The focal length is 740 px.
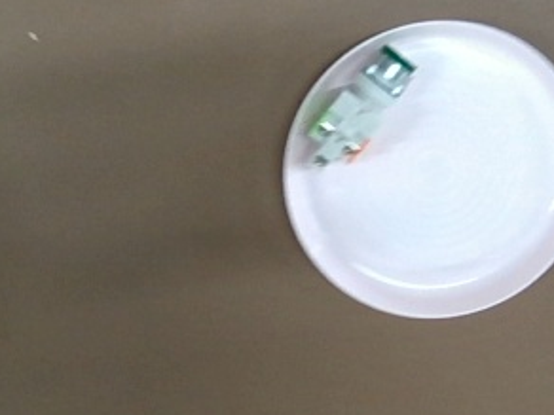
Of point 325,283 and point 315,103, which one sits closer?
point 315,103

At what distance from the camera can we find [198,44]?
0.449 meters

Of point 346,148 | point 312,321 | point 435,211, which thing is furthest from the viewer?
point 312,321

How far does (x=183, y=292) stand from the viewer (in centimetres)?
49.3

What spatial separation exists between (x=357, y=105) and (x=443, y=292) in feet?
0.458

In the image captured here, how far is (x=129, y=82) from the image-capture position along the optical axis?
45.8 centimetres

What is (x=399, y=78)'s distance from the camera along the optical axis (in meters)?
0.421

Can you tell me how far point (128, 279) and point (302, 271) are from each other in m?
0.116

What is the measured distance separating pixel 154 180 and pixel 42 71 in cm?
9.4

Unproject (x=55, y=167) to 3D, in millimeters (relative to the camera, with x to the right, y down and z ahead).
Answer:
(-139, -25, 477)

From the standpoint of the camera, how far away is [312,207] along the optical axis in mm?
460

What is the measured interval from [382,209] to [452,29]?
4.65 inches

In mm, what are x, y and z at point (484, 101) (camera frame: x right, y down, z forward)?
(126, -64, 439)

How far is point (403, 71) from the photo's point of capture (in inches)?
16.52

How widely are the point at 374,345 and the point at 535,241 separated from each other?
12.7cm

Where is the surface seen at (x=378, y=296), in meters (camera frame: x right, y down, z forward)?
(0.066, 0.058, 0.472)

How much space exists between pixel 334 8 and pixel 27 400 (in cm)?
34.1

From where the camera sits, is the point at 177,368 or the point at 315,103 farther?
the point at 177,368

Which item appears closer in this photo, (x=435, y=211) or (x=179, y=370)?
(x=435, y=211)

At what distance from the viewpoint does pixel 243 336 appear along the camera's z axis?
1.636 ft

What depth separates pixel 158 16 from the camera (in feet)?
1.464

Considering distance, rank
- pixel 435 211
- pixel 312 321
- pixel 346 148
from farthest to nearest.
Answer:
pixel 312 321 > pixel 435 211 > pixel 346 148

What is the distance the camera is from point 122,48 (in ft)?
1.487
